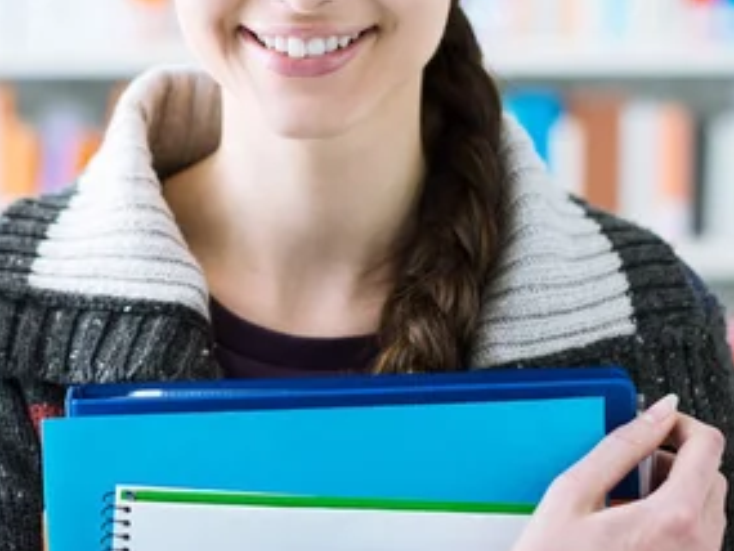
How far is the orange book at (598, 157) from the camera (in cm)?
328.5
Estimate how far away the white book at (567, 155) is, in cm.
327.3
